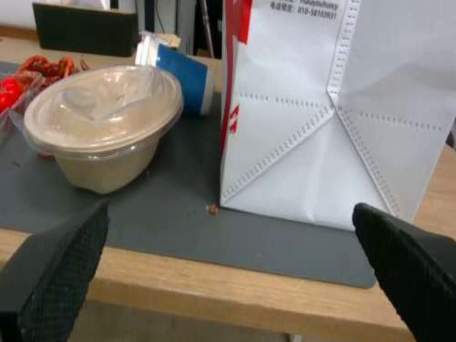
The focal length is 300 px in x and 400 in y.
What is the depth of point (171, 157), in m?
0.413
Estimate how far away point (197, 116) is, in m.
0.522
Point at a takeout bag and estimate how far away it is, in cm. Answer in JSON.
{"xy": [337, 98], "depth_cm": 28.4}
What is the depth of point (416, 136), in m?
0.283
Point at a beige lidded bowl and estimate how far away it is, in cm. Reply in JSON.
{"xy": [104, 119], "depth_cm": 29.7}
